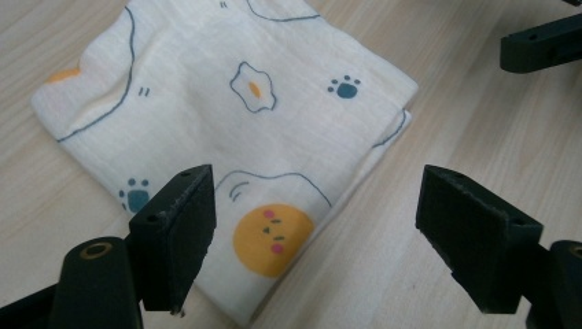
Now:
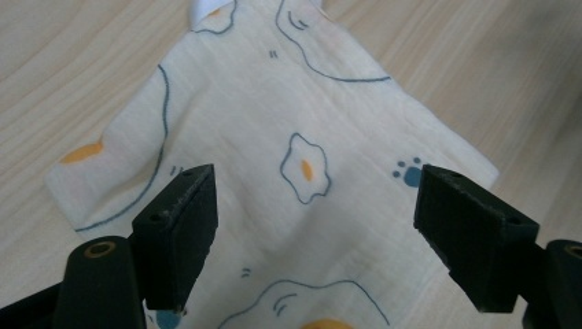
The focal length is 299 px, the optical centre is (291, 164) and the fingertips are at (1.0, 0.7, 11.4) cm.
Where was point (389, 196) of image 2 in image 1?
[326, 106]
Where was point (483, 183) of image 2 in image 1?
[405, 93]
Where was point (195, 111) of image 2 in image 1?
[158, 44]
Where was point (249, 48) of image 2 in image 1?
[204, 0]
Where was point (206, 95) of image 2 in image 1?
[167, 32]
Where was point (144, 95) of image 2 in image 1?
[114, 28]
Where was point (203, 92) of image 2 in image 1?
[164, 29]
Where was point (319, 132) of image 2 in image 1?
[264, 62]
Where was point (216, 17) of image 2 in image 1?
out of view
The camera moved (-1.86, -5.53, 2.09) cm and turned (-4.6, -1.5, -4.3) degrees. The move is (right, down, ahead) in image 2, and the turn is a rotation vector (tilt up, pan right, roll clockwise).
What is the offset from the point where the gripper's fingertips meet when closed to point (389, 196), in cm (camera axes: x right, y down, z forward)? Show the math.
Same point in image 1: (326, 106)
Lens distortion: small
Without the rotation = (326, 106) rotated by (4.6, 1.5, 4.3) degrees = (340, 84)
Shift in y = 84 − 196 = -112 px
Pixels from centre = 84 − 164 = -80 px
Depth = (focal length × move down − pixels from centre × move ahead) ÷ shift = (299 × (-5.53) − (-80) × 2.09) ÷ (-112) = (-1653.47 − (-167.2)) ÷ (-112) = -1486.27 ÷ (-112) = 13.3 cm
Right of the camera = (x − centre x) × depth ÷ focal length = (389 − 291) × 13.3 ÷ 299 = 4.4 cm
Down from the camera = (y − centre y) × depth ÷ focal length = (196 − 164) × 13.3 ÷ 299 = 1.4 cm
From the fingertips = (right, down, depth) − fingertips = (4.4, 1.4, 13.3) − (1.0, 0.7, 11.4) = (3.4, 0.7, 1.9) cm
Between the fingers? no
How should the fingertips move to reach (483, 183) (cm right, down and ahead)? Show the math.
Same point in image 1: (405, 93)
Lens distortion: small
Without the rotation = (405, 93) rotated by (4.6, 1.5, 4.3) degrees = (423, 76)
Shift in y = 76 − 183 = -107 px
Pixels from centre = 76 − 164 = -88 px
Depth = (focal length × move down − pixels from centre × move ahead) ÷ shift = (299 × (-5.53) − (-88) × 2.09) ÷ (-107) = (-1653.47 − (-183.92)) ÷ (-107) = -1469.55 ÷ (-107) = 13.7 cm
Right of the camera = (x − centre x) × depth ÷ focal length = (483 − 291) × 13.7 ÷ 299 = 8.8 cm
Down from the camera = (y − centre y) × depth ÷ focal length = (183 − 164) × 13.7 ÷ 299 = 0.9 cm
From the fingertips = (right, down, depth) − fingertips = (8.8, 0.9, 13.7) − (1.0, 0.7, 11.4) = (7.8, 0.2, 2.3) cm
Between the fingers? no
